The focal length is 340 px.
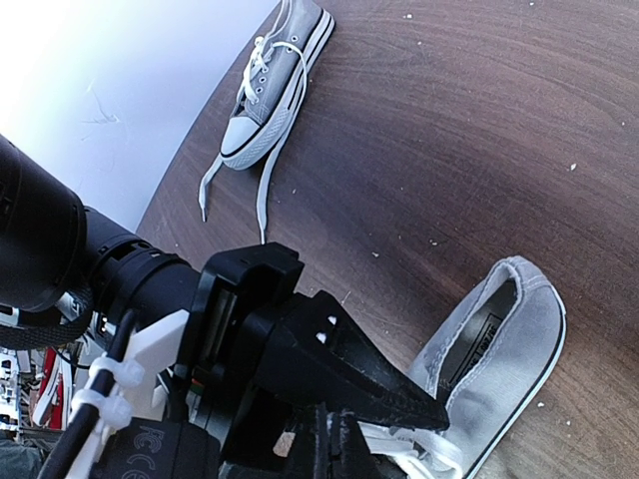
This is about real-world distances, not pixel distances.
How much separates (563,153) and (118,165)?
0.693 m

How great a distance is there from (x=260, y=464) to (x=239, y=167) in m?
0.326

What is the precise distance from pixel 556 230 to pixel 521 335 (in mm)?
87

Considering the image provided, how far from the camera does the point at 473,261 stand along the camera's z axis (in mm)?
209

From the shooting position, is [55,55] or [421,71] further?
[55,55]

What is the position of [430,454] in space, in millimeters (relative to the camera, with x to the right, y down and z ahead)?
(51, 103, 133)

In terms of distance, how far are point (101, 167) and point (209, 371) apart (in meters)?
0.633

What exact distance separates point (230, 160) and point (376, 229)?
0.652 feet

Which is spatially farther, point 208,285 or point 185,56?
point 185,56

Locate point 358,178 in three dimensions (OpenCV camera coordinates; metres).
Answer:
(0.030, -0.052, 0.292)

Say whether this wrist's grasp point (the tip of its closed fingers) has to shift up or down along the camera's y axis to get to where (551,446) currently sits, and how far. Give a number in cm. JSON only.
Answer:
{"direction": "down", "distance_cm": 6.7}

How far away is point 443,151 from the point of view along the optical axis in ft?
0.808

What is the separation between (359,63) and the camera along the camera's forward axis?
33.9 centimetres

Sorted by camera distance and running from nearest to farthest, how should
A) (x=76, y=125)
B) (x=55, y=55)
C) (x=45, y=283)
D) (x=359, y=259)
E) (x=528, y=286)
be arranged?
(x=45, y=283), (x=528, y=286), (x=359, y=259), (x=55, y=55), (x=76, y=125)

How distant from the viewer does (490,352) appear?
13.8 cm

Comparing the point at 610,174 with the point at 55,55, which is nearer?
the point at 610,174

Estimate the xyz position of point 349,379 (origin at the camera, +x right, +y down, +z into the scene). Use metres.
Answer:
(0.008, 0.045, 0.101)

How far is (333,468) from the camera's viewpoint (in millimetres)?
61

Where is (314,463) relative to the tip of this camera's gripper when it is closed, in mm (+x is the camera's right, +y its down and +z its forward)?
(-4, -5, -29)

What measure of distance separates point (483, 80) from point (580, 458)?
0.924ft

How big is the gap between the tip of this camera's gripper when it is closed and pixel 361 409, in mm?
15

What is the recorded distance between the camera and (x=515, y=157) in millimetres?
208

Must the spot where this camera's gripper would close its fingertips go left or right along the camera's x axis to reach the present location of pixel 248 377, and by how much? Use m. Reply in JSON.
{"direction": "left", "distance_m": 0.026}

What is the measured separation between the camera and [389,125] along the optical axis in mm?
288

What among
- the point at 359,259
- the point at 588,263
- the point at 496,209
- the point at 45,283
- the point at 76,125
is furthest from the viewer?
the point at 76,125

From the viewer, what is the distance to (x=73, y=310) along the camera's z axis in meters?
0.119

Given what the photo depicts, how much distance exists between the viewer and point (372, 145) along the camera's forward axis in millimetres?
293
